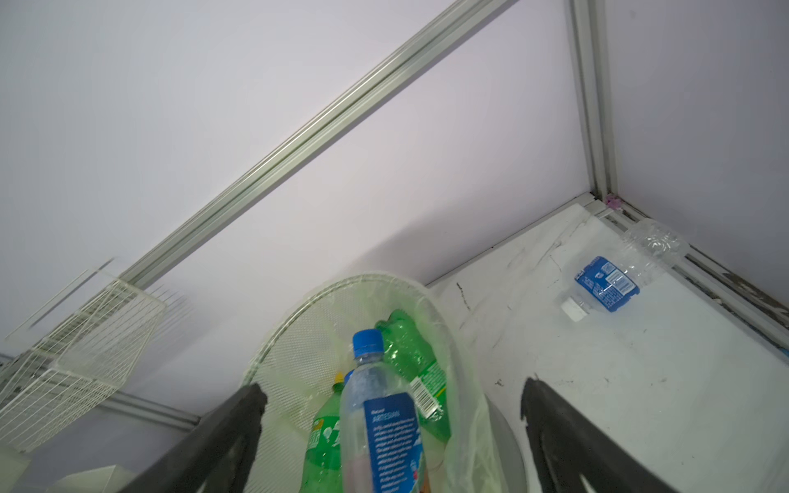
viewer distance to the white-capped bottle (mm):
397
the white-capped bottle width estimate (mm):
93
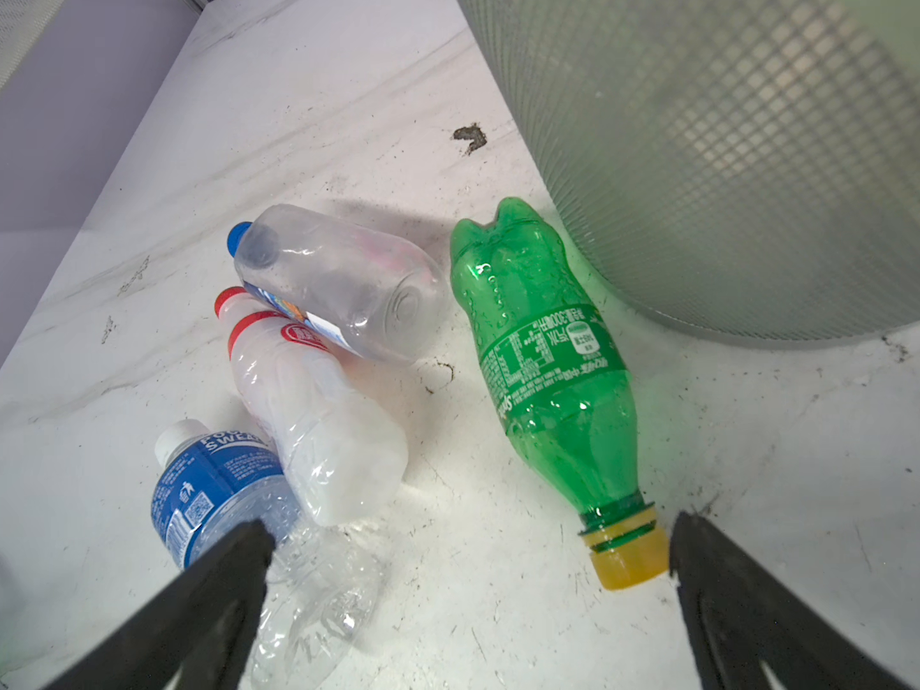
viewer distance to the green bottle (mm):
170
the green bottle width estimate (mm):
55
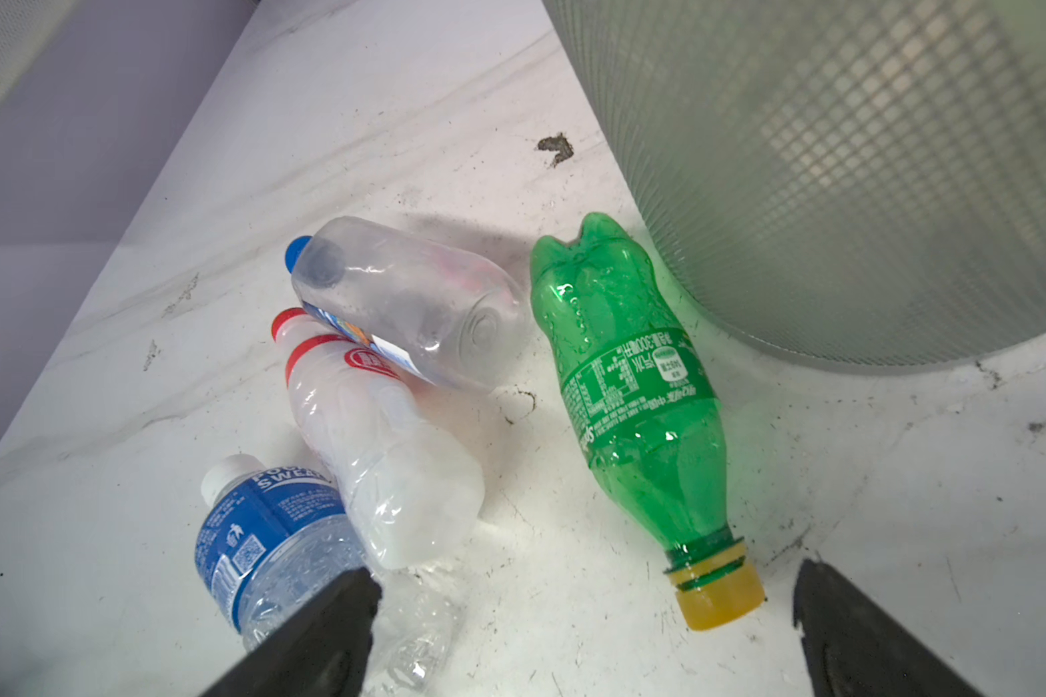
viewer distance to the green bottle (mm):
166
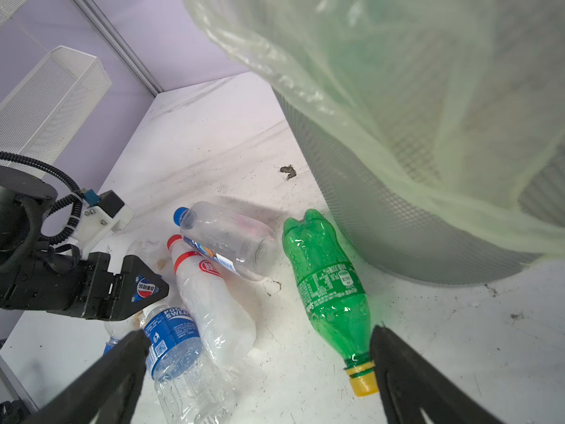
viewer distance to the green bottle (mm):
217
